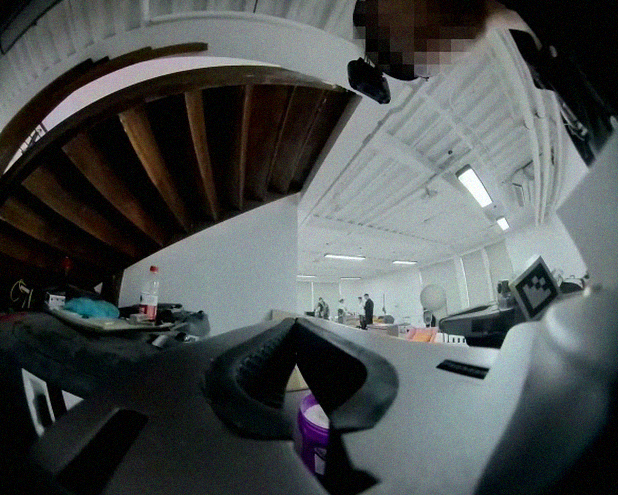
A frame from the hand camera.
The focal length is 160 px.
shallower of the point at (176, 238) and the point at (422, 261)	the point at (176, 238)
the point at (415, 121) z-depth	1.1 m
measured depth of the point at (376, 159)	1.6 m
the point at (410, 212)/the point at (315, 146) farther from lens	the point at (410, 212)
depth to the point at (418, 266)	5.4 m
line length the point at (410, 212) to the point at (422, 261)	3.5 m
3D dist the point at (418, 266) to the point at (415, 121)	5.6 m
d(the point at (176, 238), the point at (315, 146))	1.6 m
